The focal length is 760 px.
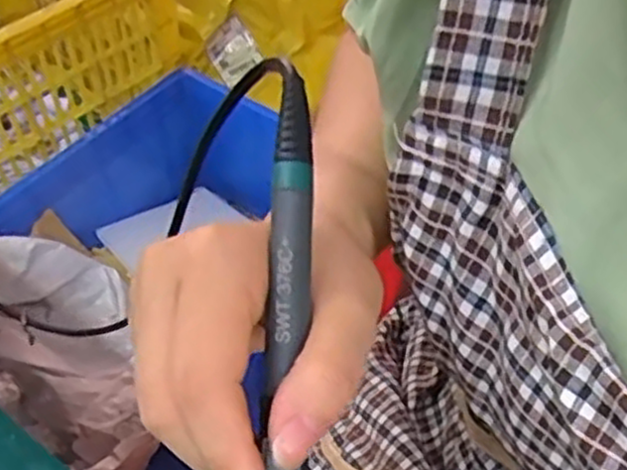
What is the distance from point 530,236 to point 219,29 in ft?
3.617

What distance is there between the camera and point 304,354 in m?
0.211

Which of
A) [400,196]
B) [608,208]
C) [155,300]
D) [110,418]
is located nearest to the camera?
[608,208]

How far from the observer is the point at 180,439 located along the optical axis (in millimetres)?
211

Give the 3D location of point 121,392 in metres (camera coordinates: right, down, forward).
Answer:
(-0.198, 0.166, 0.792)

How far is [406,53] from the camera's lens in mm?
242

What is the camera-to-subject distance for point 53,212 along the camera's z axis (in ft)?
3.619

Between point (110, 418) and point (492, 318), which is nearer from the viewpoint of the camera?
point (492, 318)

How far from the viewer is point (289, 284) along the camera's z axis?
0.220 metres

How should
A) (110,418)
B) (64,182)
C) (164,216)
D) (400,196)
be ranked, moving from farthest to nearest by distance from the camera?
(164,216) > (64,182) > (110,418) > (400,196)

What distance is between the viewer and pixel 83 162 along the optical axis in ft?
3.617

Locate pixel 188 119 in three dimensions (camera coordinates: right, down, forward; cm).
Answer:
(-19.1, -17.4, 123.7)

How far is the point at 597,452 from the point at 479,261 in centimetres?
7.0

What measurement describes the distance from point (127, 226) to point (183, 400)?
107.0 centimetres

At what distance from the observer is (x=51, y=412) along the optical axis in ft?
2.666

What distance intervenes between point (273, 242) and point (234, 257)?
0.50 inches

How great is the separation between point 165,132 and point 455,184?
102.0cm

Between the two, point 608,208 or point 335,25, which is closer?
point 608,208

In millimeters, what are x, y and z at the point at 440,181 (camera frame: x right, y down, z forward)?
(40, -16, 237)

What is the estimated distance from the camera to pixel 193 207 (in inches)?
50.85

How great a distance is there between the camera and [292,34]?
4.187 feet

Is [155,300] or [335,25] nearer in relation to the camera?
[155,300]

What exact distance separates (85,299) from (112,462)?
0.278 metres
